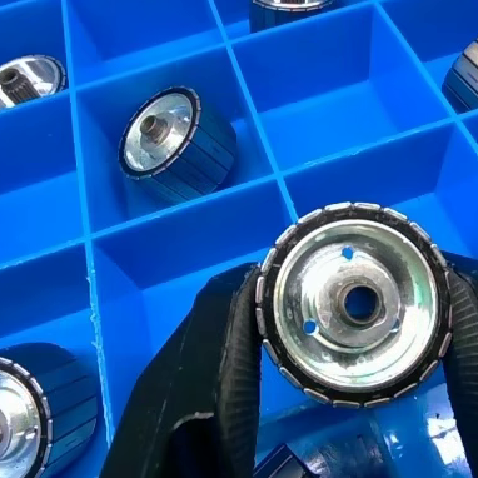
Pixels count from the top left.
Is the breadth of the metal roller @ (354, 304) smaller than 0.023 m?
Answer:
No.
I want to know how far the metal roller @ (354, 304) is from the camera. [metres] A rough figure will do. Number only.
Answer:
0.10
